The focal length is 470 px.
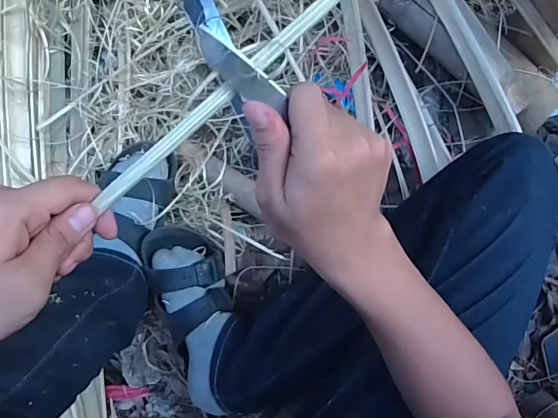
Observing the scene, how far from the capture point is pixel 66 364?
364 millimetres

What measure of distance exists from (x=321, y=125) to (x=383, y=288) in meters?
0.123

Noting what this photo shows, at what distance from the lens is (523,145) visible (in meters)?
0.408

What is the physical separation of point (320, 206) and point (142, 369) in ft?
1.556

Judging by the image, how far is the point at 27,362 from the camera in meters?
0.318

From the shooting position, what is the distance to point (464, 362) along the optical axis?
318 mm

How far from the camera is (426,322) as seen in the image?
1.038 feet

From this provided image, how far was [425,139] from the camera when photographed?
54.8 cm

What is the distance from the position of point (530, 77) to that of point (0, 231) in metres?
0.561

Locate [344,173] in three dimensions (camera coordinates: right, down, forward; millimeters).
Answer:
(38, -20, 267)

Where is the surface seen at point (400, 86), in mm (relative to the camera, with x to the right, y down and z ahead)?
(158, -147, 560)

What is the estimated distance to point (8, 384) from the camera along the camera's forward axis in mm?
283

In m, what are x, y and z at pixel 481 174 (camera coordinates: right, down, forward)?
(0.194, -0.025, 0.411)

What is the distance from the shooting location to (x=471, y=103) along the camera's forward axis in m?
0.604

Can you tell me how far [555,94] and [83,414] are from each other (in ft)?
2.533

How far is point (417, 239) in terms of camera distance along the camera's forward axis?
44.5cm
